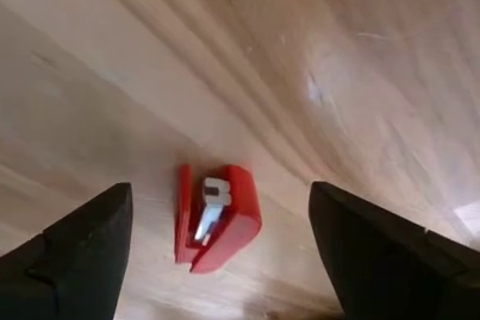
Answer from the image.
camera depth of the red stapler ... 11 cm.
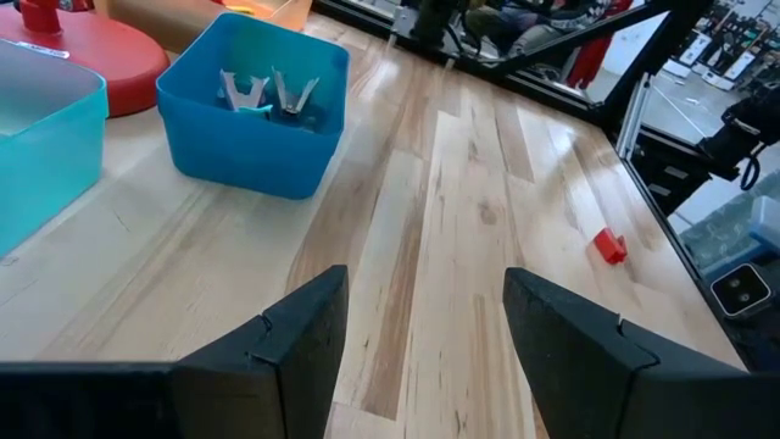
camera depth of the blue bin near <239, 150> ... 28 cm.
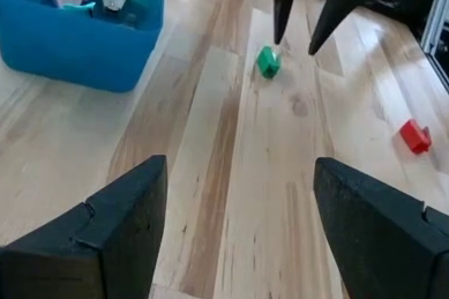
camera depth of the blue bin near <66, 46> ... 28 cm.
